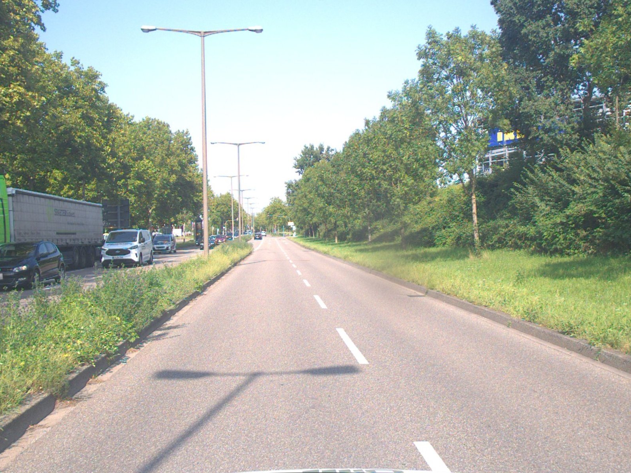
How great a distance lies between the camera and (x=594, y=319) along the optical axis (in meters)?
9.37

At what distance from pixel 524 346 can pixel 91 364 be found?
588cm

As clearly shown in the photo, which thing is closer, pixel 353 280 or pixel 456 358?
pixel 456 358

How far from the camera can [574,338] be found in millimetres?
8882

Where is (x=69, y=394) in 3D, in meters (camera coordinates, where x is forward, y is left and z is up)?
(5.76, 2.22, -1.36)

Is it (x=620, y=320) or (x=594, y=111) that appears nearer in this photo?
(x=620, y=320)

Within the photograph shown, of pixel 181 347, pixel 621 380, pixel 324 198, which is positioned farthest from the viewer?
pixel 324 198

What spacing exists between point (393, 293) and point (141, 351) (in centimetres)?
1018

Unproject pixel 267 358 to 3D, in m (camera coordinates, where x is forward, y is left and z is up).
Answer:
(8.20, 0.62, -1.50)

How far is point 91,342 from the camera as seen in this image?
23.2ft

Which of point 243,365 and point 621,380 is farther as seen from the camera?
point 243,365

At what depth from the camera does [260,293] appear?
17.2 metres

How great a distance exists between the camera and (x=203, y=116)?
1101 inches

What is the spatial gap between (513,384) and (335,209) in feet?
202

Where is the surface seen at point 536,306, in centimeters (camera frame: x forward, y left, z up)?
(1081, -377, -113)

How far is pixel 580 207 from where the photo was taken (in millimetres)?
21083

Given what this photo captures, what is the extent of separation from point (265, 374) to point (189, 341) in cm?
260

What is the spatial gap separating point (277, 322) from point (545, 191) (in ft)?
62.8

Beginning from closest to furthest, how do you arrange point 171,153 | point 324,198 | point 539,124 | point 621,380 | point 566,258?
1. point 621,380
2. point 566,258
3. point 539,124
4. point 324,198
5. point 171,153

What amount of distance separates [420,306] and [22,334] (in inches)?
348

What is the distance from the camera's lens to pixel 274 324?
36.9 ft

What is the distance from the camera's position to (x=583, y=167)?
2539 centimetres

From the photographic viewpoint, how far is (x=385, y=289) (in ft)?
62.1
